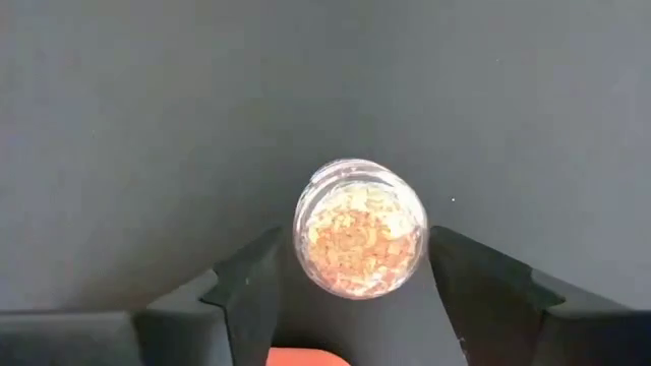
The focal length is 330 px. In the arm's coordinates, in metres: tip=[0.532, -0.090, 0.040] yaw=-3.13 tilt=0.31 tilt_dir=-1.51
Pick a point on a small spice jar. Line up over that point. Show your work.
Small spice jar: pixel (358, 229)
Going straight down, the gripper lands at: (358, 240)
Gap right in the picture ≈ -0.002 m
Gap up in the picture ≈ 0.007 m
Picture right, in the arm's axes = (cos(yaw), sin(yaw)) = (cos(-3.13), sin(-3.13)) = (-1.000, -0.012)
Picture up, in the arm's axes = (-sin(yaw), cos(yaw)) = (0.012, -1.000)
Move = gap right × picture right + gap up × picture up = -0.002 × (-1.000, -0.012) + 0.007 × (0.012, -1.000) = (0.002, -0.007) m
Goal = tip + move = (0.532, -0.090) + (0.002, -0.007) = (0.534, -0.097) m
Distance to move = √(0.002² + (-0.007)²) = 0.007 m
Lined up before moving (within 0.02 m)? 0.007 < 0.02, so yes
